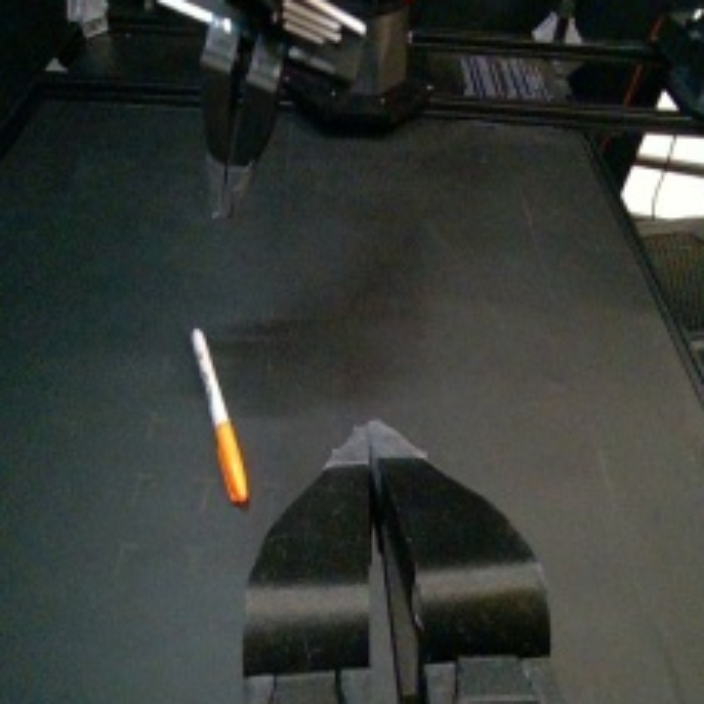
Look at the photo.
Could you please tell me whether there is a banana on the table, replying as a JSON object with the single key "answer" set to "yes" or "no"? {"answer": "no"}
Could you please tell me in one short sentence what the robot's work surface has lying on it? A white and orange marker is lying on the dark work surface.
Point [518, 38] vs the pen @ [222, 419]: how much deeper into the scene is the first? 16.6 inches
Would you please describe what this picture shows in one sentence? A robot's wrist camera looks past its black gripper fingers at a dark tabletop with a marker on it, with another robot gripper at the far side.
Guess how far point [72, 7] is from the lens. 29.2 inches
